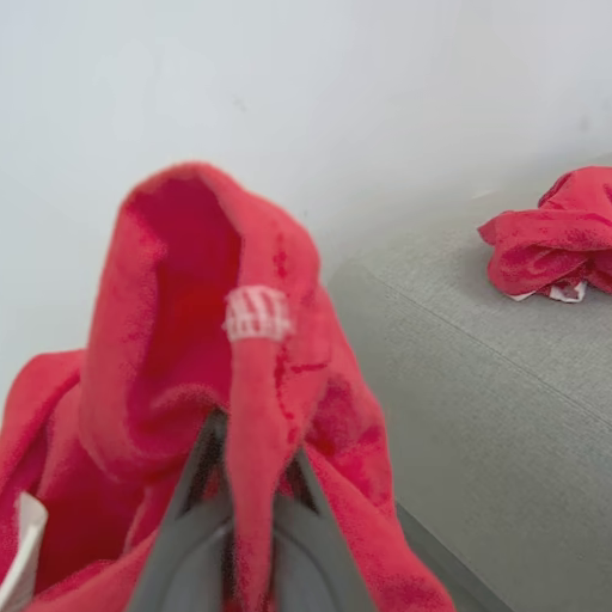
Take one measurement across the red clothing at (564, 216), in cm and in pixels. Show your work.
Physical span ≈ 10.0 cm
Edge pixels: (564, 175), (564, 286)
Span in pixels = 286 - 175 = 111 px
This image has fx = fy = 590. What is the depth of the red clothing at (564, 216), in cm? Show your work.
Distance = focal length · physical span / span in pixels = 590 · 10.0 / 111 = 53.2 cm
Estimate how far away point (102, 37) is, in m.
0.579
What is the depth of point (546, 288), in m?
0.536
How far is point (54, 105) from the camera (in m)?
0.590
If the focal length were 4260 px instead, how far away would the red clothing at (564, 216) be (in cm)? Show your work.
Distance = focal length · physical span / span in pixels = 4260 · 10.0 / 111 = 383.8 cm
